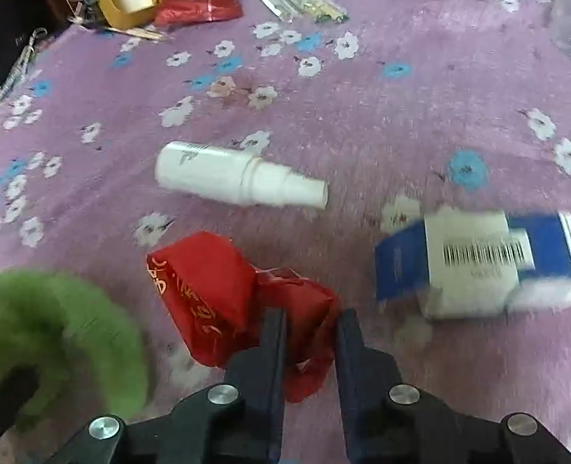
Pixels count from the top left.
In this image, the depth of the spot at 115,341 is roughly 16.7 cm.
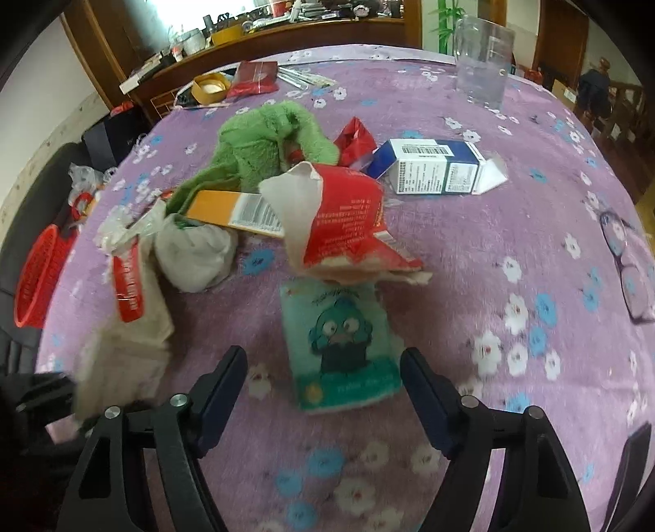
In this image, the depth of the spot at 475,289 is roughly 14.6 cm.
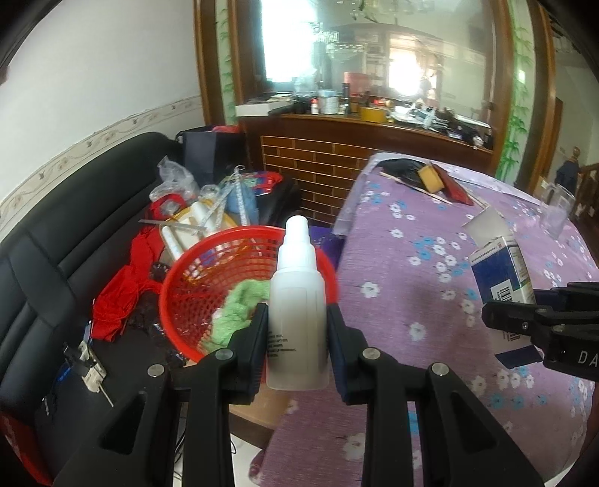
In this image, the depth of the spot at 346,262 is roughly 32.7 cm.
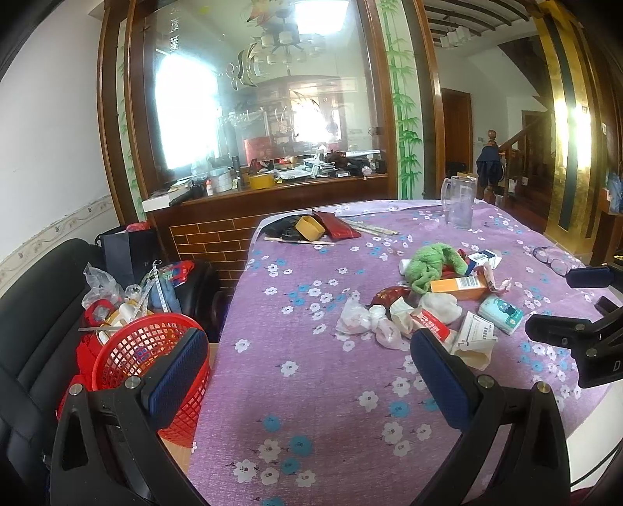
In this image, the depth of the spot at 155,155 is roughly 104.9 cm.
